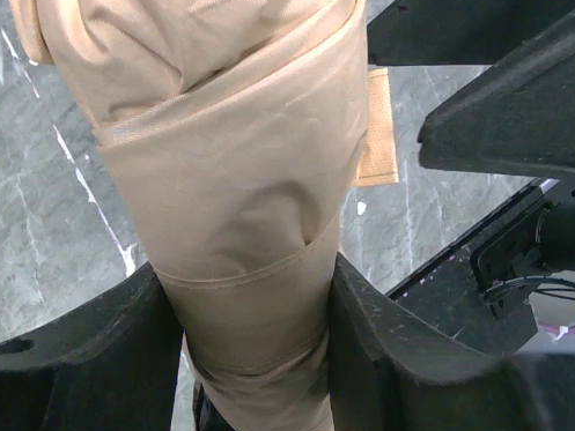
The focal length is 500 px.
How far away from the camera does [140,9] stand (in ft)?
0.23

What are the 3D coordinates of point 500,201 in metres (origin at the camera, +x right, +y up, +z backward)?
(0.198, 0.013, -0.468)

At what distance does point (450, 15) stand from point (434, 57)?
0.01m

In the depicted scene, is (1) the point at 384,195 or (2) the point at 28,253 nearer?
(2) the point at 28,253

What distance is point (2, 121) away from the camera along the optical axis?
27.1 centimetres

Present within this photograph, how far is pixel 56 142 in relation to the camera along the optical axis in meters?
0.28

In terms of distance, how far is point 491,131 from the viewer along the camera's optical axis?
102 mm

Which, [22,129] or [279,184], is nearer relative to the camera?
[279,184]

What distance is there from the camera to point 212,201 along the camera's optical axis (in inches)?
3.42

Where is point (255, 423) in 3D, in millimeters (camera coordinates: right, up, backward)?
(-8, -53, -130)

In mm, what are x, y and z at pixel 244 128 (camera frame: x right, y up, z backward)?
(-7, 14, -80)

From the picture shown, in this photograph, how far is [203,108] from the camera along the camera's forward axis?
7.7 centimetres

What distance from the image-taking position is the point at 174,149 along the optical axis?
0.08 m

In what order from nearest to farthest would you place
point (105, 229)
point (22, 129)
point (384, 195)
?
1. point (22, 129)
2. point (105, 229)
3. point (384, 195)

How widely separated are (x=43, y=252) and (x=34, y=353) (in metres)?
0.24

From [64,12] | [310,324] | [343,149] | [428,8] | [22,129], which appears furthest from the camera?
[22,129]

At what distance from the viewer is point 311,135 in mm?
84

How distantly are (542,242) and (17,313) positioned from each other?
1.412 feet

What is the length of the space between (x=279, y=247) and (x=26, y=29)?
0.188 ft

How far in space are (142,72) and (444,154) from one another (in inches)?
2.53

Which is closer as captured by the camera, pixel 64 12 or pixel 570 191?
pixel 64 12

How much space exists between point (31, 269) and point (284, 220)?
0.786 feet

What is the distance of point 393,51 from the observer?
0.530 ft
